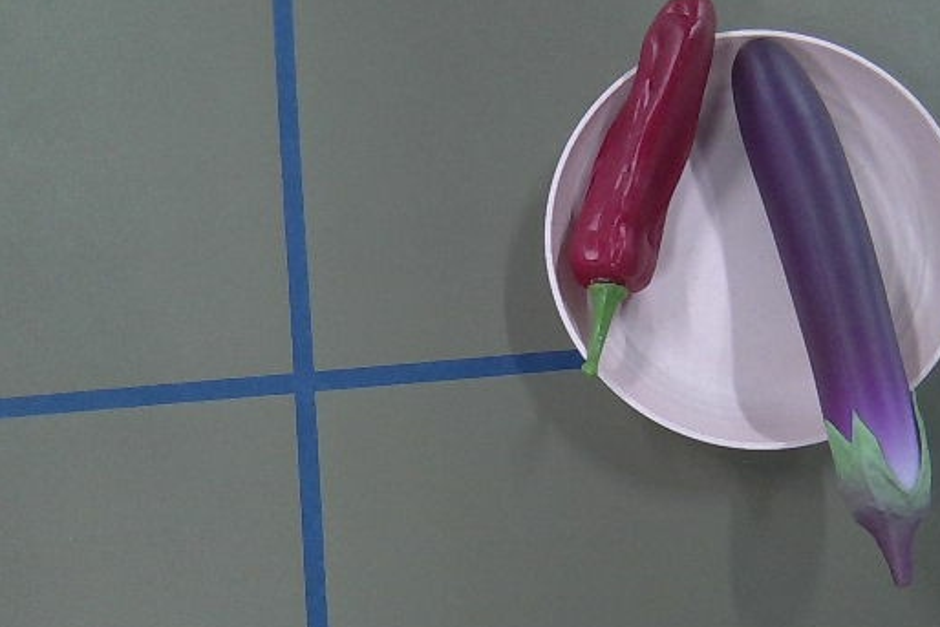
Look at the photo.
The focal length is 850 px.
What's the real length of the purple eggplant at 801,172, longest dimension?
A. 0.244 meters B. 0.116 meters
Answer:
A.
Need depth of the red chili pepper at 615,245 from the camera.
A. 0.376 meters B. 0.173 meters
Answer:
A.
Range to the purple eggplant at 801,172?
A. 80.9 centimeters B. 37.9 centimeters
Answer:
B.
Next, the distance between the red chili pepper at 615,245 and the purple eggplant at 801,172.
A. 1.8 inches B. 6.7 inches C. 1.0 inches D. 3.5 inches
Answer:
D.
